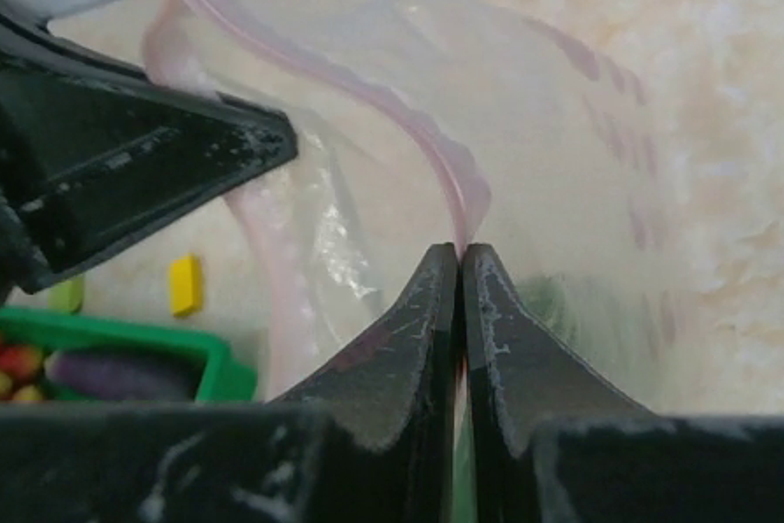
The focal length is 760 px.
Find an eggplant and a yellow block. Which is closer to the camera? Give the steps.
Eggplant: pixel (118, 374), depth ~ 58.2 cm
Yellow block: pixel (185, 274), depth ~ 64.6 cm
Comparison: 58.2 < 64.6
Closer: eggplant
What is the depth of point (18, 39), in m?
0.206
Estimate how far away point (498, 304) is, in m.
0.109
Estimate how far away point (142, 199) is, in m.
0.225
